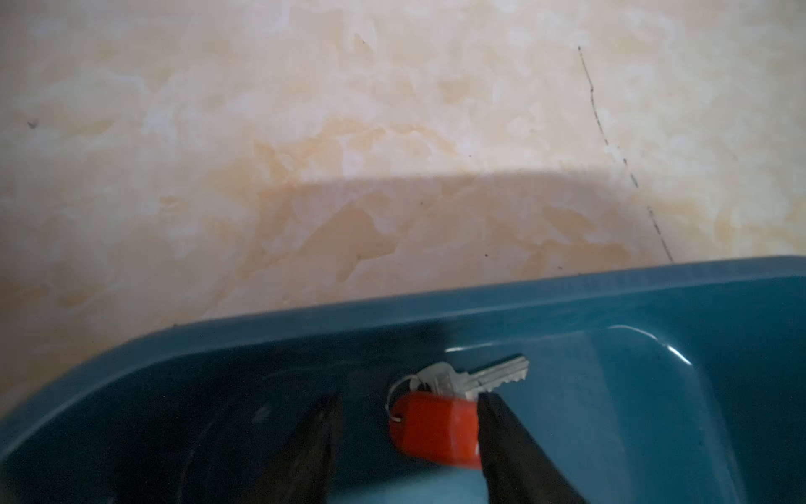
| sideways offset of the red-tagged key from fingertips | 1 centimetre to the right |
